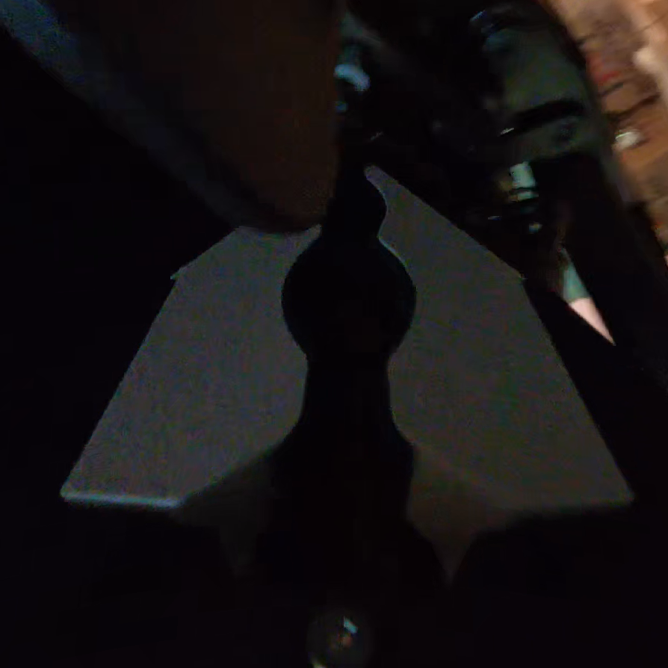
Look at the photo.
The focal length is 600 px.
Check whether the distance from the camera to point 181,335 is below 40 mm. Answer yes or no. No.
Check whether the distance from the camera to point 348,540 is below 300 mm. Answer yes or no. Yes.
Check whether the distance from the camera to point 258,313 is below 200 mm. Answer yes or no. Yes.
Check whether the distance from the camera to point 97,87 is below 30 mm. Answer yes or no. No.
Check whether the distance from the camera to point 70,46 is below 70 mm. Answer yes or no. Yes.
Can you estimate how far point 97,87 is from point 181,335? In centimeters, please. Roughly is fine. Approximately 4 cm.
